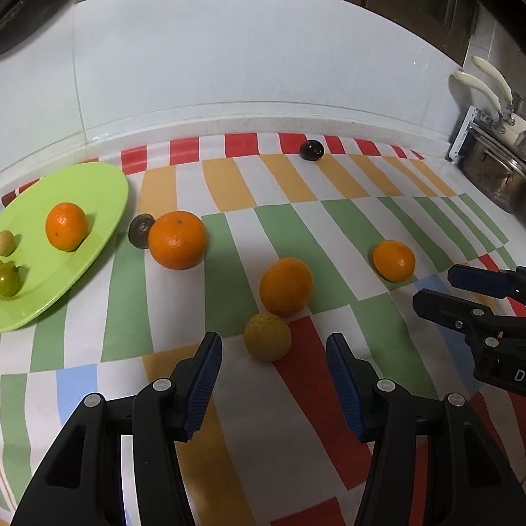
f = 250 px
The brownish-yellow round fruit near x=266, y=335 is roughly 25 millimeters across.
Of the large orange near x=179, y=236 and the green plate, the camera is farther from the green plate.
The brownish-yellow round fruit near x=266, y=335 sits 125 millimeters from the camera.
